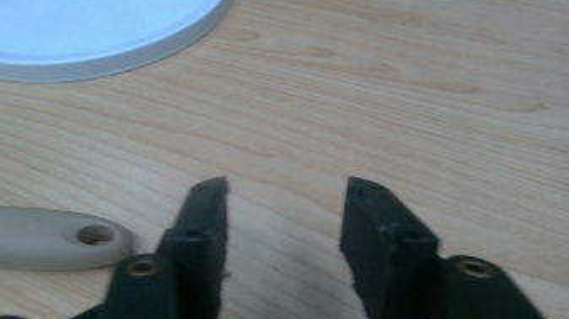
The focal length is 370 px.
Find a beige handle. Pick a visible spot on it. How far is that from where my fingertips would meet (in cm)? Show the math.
Where the fingertips would meet: pixel (278, 213), depth ≈ 11.2 cm
Beige handle: pixel (2, 237), depth ≈ 13.4 cm
Forward = object depth - fingertip depth = 13.4 - 11.2 = 2.2 cm
Right of the fingertips ≈ -9.9 cm
Down from the fingertips ≈ 1.0 cm
Distance = √(forward² + right² + down²) = √(2.2² + (-9.9)² + 1.0²) = 10.2 cm
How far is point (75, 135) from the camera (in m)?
0.187
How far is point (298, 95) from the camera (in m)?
0.205
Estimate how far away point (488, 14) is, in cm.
25.5
